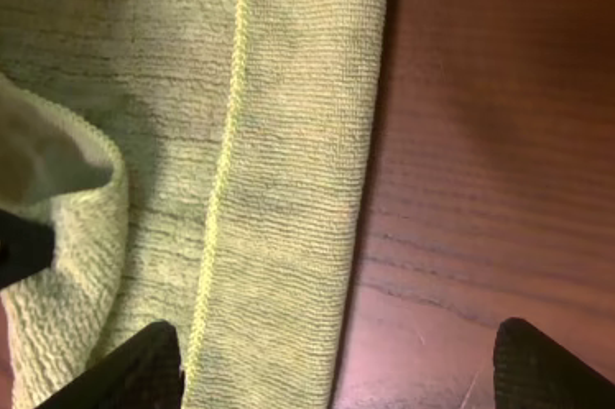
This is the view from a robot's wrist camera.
What forward advance puts the fingertips level with the cloth at (140, 9), in cm? Write numbers in words.
Fourteen centimetres
gripper has to go right for the cloth at (140, 9)? Yes or no?
No
